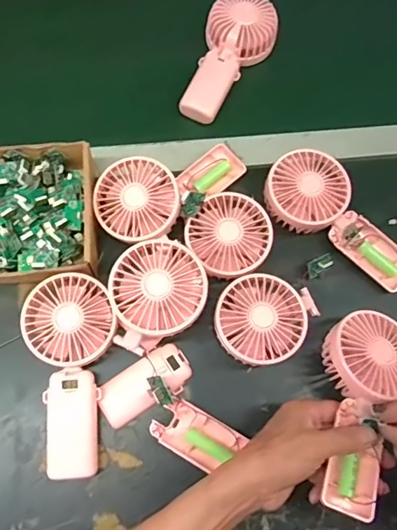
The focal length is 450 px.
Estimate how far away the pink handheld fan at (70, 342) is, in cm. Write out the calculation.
Endpoints: (58, 273), (96, 473)
True size ≈ 19.6 cm
Apparent size = √((96 - 58)² + (473 - 273)²) = 204 px
Depth = focal length × true size / apparent size = 450 × 19.6 / 204 = 43.2 cm
